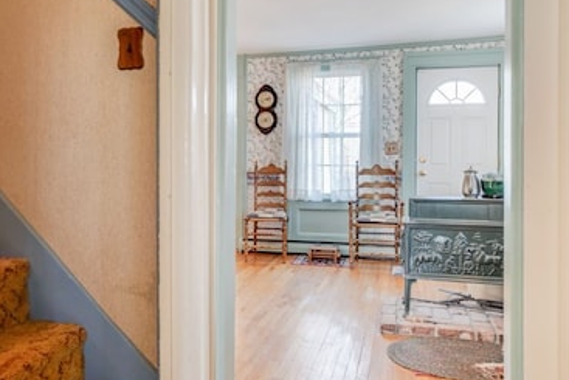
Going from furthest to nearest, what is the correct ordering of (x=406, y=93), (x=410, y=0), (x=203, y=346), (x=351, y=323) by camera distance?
(x=406, y=93) → (x=410, y=0) → (x=351, y=323) → (x=203, y=346)

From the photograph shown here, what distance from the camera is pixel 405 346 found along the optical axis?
2.93 m

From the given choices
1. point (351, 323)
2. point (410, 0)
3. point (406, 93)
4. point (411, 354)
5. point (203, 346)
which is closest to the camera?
point (203, 346)

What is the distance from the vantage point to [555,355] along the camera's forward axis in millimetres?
1129

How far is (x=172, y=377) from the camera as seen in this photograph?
3.69 ft

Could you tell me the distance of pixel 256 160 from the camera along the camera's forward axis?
649 cm

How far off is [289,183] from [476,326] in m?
3.36

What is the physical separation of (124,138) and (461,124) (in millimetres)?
5315

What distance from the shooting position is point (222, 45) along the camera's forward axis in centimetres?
127

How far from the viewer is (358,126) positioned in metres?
6.15

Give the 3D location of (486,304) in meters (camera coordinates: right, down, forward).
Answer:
(1.57, 0.91, 3.95)

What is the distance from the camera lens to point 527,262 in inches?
45.2

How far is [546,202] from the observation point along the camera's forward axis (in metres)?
1.14

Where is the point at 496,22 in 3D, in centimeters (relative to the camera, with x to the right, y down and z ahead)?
(213, -169, 522)

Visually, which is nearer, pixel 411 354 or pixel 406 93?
pixel 411 354

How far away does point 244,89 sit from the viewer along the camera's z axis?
255 inches

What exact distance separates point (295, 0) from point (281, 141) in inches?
86.2

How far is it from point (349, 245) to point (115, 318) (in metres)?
4.86

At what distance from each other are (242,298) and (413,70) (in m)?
3.56

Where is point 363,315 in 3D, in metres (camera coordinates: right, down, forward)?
(0.57, 0.92, 3.62)

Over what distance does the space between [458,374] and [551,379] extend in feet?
5.00

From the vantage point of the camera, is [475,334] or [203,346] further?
[475,334]

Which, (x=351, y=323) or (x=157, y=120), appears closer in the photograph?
(x=157, y=120)
